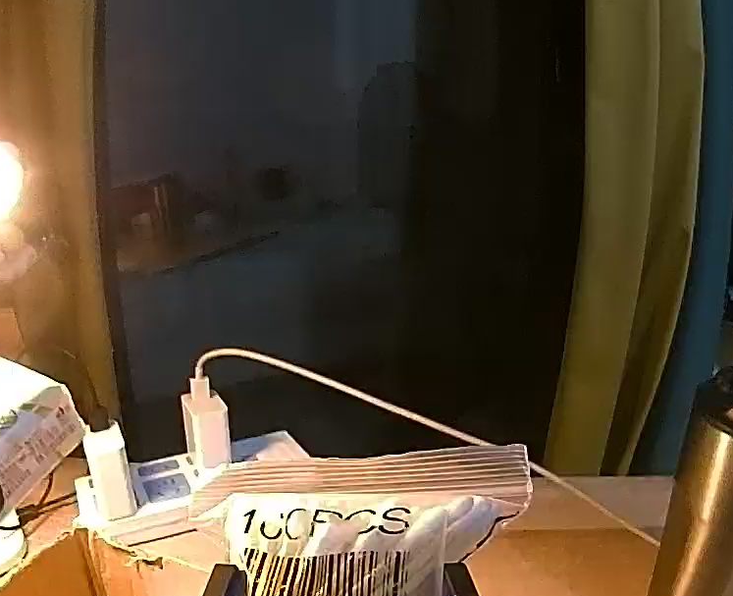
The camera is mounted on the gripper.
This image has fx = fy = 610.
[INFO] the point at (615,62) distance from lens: 76.9cm
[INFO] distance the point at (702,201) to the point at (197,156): 75.4cm
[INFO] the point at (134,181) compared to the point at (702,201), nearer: the point at (134,181)
